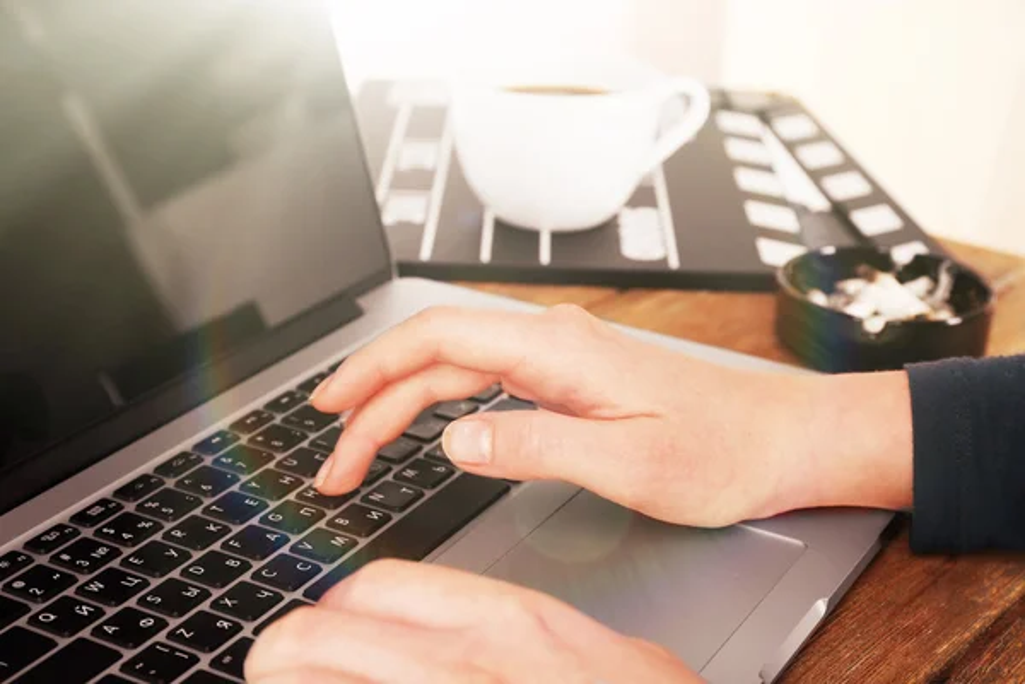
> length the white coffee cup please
108 mm.
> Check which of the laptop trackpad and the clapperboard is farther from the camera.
The clapperboard.
